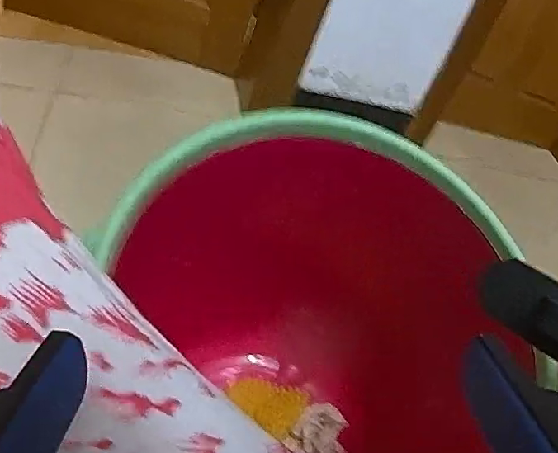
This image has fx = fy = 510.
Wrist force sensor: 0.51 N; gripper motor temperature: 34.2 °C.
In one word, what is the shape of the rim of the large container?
Round

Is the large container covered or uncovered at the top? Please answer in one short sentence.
The large container is uncovered at the top.

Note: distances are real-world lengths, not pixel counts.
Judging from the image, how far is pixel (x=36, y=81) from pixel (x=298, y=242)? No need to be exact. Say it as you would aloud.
One hundred seven centimetres

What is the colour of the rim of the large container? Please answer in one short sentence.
The rim is light green.

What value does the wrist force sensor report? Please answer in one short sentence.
The wrist force sensor reports 0.51 N.

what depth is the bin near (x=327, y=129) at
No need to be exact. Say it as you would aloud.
Thirty centimetres

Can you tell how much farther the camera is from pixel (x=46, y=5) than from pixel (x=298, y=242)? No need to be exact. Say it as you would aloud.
Ninety-four centimetres

